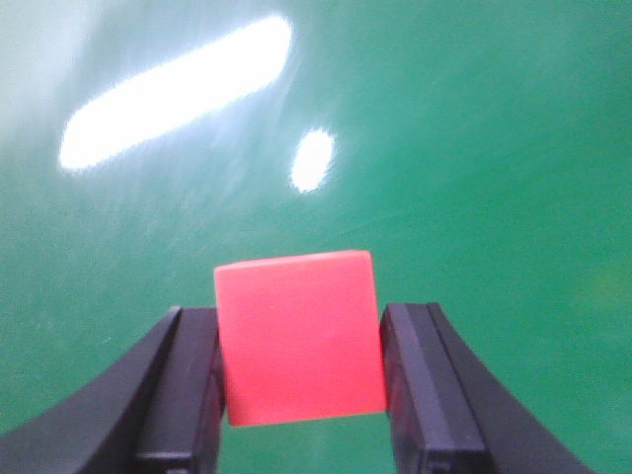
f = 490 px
<question>From where this photo was taken, how far away is the red block at (299,330)?
A. 154 millimeters B. 223 millimeters C. 106 millimeters</question>
<answer>C</answer>
<question>In this image, is the red block at (299,330) narrower than 50 millimeters?
A. Yes B. No</question>
<answer>A</answer>
